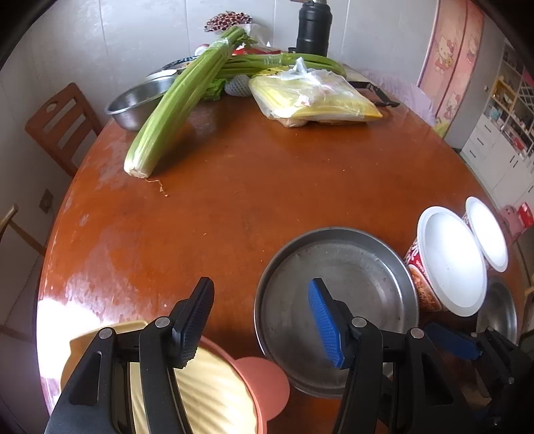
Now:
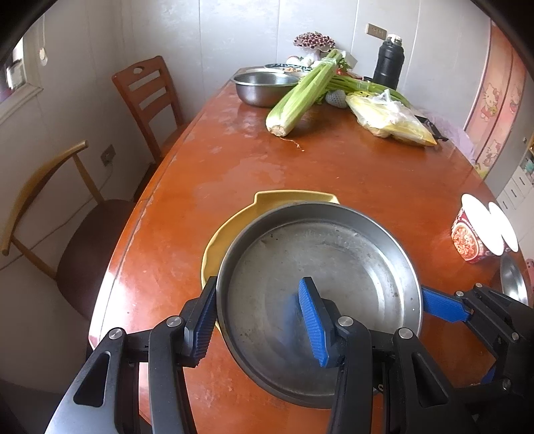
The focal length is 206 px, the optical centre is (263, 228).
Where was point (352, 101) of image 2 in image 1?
[254, 86]
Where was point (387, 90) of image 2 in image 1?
[301, 60]
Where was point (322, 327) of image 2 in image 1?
on the gripper
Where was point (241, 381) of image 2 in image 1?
out of view
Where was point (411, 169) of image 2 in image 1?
[341, 169]
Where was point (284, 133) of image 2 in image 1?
[145, 174]
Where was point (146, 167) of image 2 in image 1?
hidden
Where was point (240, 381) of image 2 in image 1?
out of view
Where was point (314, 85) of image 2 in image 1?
[180, 90]
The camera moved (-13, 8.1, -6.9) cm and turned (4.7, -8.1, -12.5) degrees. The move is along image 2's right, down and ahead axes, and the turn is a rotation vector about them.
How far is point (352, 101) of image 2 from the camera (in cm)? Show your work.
In image 1: (254, 86)
Lens distortion: too large to triangulate
Depth by eye ≈ 39.0 cm
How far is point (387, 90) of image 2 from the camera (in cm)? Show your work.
In image 1: (301, 60)
Lens distortion: too large to triangulate
Depth by eye ≈ 33.3 cm
